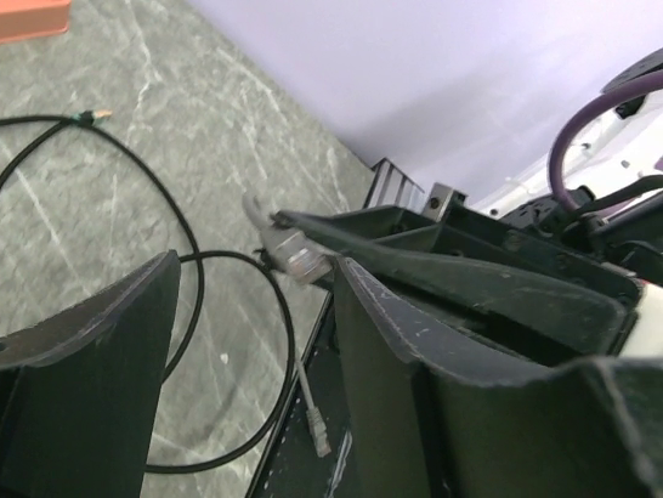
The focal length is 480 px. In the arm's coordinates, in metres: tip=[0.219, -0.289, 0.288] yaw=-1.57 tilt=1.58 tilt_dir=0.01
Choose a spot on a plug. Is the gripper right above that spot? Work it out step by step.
Plug: at (296, 252)
Going straight down, the gripper lands at: (49, 446)
Offset right in the picture ≈ 0.020 m
Offset up in the picture ≈ 0.017 m
Picture right, in the arm's axes = (cos(yaw), sin(yaw)) = (cos(-1.57), sin(-1.57)) = (0.001, -1.000)
Picture up, in the arm's axes = (-sin(yaw), cos(yaw)) = (1.000, 0.001)
Move = offset right * picture right + offset up * picture up = 0.020 * (0.001, -1.000) + 0.017 * (1.000, 0.001) = (0.017, -0.020) m
Target = tip + move = (0.219, -0.289) + (0.017, -0.020) = (0.236, -0.309) m
Distance to move = sqrt(0.017^2 + (-0.020)^2) = 0.026 m
Lined up (within 0.02 m)? 0.026 >= 0.02, so no
